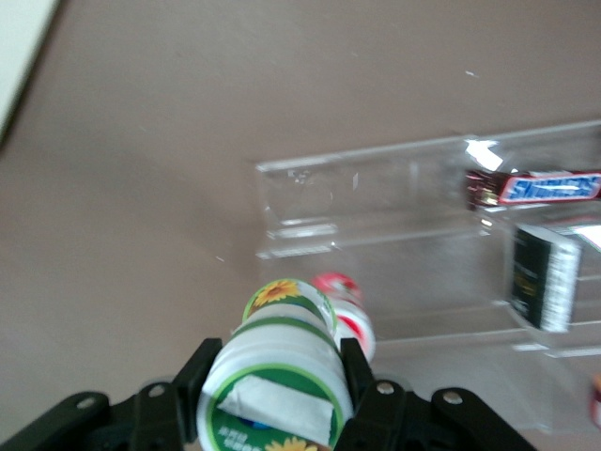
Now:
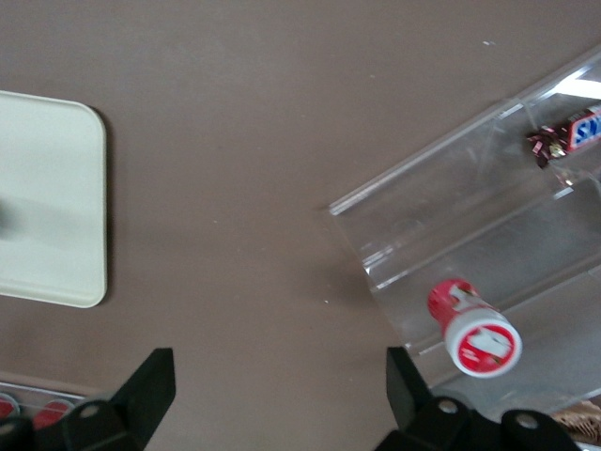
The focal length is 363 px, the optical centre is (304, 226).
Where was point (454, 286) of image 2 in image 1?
[339, 279]
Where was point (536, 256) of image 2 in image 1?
[434, 297]
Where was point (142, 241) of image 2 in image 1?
[57, 116]
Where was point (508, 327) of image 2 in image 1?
[365, 327]
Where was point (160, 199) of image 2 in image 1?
[94, 80]
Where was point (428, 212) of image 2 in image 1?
[353, 211]
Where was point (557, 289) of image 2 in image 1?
[440, 336]
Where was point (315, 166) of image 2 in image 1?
[263, 117]
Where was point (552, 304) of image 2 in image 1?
[430, 349]
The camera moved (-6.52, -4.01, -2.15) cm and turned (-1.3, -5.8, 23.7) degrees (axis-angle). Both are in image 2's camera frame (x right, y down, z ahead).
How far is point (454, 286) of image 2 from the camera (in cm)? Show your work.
Match in image 1: (339, 279)
Lens distortion: small
Without the rotation = (339, 279) rotated by (1.3, 5.8, -23.7) degrees = (392, 245)
Disparity in x = 392 - 454 = -62 px
Pixels from centre = 392 - 304 = 88 px
Depth = (focal length * move right - pixels from centre * move ahead) / disparity = (363 * (-6.52) - 88 * (-2.15)) / (-62) = (-2366.76 - (-189.2)) / (-62) = -2177.56 / (-62) = 35.1 cm
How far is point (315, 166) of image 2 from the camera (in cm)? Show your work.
Match in image 1: (263, 117)
Lens distortion: small
Without the rotation = (263, 117) rotated by (1.3, 5.8, -23.7) degrees = (257, 128)
Disparity in x = 257 - 315 = -58 px
Pixels from centre = 257 - 304 = -47 px
Depth = (focal length * move right - pixels from centre * move ahead) / disparity = (363 * (-6.52) - (-47) * (-2.15)) / (-58) = (-2366.76 - 101.05) / (-58) = -2467.81 / (-58) = 42.5 cm
